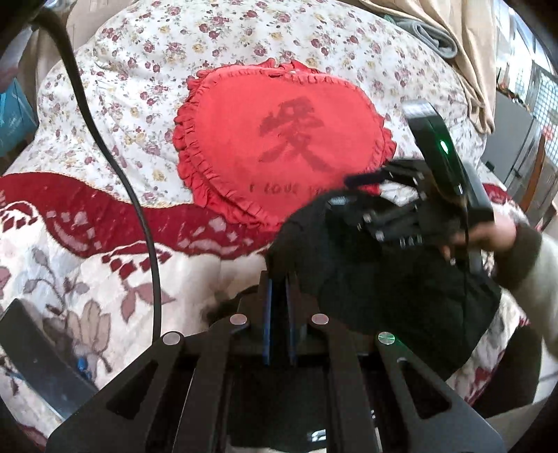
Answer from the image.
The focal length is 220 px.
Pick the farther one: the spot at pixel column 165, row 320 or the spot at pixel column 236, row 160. The spot at pixel column 236, row 160.
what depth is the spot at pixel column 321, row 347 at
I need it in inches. 2.8 inches.
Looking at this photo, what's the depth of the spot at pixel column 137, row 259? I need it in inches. 10.4 inches.
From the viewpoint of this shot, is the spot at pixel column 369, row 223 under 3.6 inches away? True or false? False.
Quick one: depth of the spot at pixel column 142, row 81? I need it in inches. 13.2 inches.
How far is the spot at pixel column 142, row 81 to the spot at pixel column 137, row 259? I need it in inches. 15.9 inches.
